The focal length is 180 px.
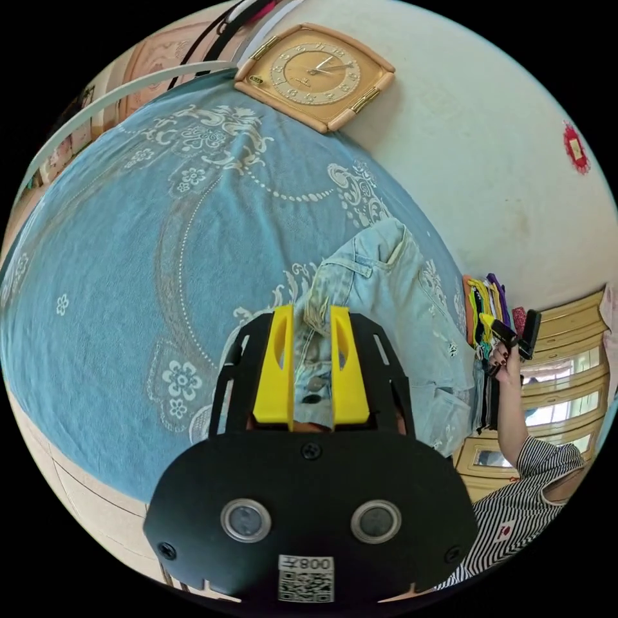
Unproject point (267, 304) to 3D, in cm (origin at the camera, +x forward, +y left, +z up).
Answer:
(22.4, 5.4, 1.3)

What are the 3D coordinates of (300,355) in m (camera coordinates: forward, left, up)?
(0.227, 0.012, -0.051)

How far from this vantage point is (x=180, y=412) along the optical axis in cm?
14.4

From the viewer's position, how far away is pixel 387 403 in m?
0.065

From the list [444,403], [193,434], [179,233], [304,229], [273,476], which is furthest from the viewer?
[444,403]

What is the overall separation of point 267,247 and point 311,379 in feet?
0.613

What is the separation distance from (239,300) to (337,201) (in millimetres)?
305

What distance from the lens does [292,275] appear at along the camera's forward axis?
25.2 centimetres

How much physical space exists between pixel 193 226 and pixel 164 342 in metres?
0.146

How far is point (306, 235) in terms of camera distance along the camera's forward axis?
0.920ft

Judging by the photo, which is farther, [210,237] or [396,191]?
[396,191]

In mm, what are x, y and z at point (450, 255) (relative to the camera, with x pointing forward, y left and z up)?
(821, -796, 334)

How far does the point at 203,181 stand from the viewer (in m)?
0.198

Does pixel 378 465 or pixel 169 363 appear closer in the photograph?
pixel 378 465

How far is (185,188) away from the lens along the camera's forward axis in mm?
182

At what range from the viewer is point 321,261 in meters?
0.287

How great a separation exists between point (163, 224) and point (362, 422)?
274 millimetres

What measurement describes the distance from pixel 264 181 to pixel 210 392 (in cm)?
32.5

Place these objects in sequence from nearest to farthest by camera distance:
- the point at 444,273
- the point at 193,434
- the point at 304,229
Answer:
1. the point at 193,434
2. the point at 304,229
3. the point at 444,273

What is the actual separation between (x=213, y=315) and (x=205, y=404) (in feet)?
0.325

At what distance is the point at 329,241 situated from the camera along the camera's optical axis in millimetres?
308

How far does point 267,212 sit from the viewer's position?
24.9cm

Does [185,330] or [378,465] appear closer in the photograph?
[378,465]
